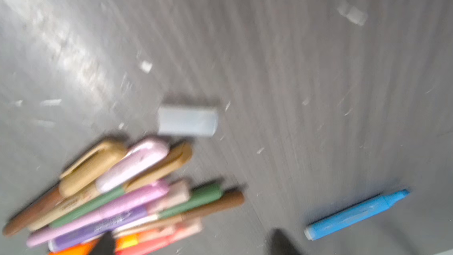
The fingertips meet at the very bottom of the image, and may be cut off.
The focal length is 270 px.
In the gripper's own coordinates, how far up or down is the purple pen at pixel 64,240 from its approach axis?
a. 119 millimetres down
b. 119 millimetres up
a
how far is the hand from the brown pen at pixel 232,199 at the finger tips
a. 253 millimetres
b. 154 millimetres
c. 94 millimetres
b
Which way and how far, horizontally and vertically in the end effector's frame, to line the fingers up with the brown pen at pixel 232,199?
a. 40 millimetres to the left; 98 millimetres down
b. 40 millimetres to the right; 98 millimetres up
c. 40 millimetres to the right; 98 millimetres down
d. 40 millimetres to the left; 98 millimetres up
c
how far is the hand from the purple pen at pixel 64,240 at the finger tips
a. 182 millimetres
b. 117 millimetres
a
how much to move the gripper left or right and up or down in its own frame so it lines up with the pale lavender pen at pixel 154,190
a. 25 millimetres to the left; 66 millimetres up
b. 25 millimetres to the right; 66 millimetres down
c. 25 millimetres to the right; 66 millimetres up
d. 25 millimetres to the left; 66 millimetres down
d
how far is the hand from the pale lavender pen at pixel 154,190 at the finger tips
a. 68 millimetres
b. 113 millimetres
b
